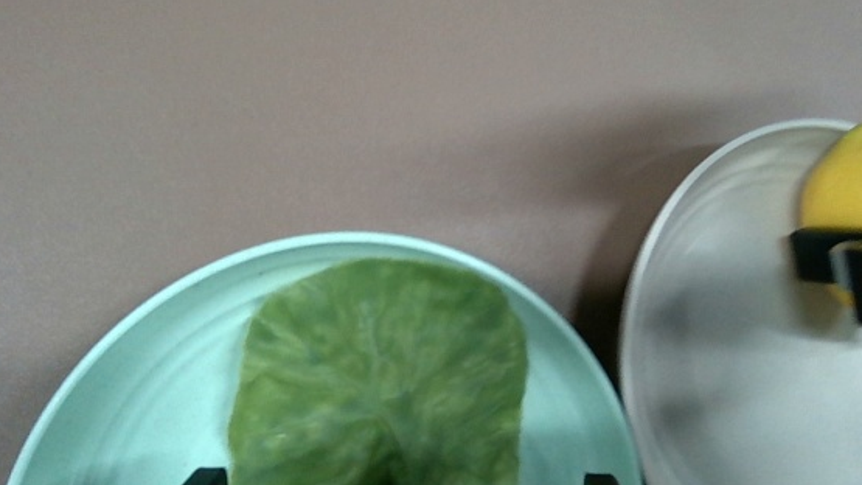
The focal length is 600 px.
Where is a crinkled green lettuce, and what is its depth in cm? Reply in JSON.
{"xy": [379, 425], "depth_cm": 20.5}
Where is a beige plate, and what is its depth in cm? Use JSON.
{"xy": [750, 425], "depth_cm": 26.1}
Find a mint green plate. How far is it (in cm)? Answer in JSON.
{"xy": [121, 352], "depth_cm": 18.1}
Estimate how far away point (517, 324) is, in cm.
21.9
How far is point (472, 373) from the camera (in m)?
0.216
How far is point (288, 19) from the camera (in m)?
0.219
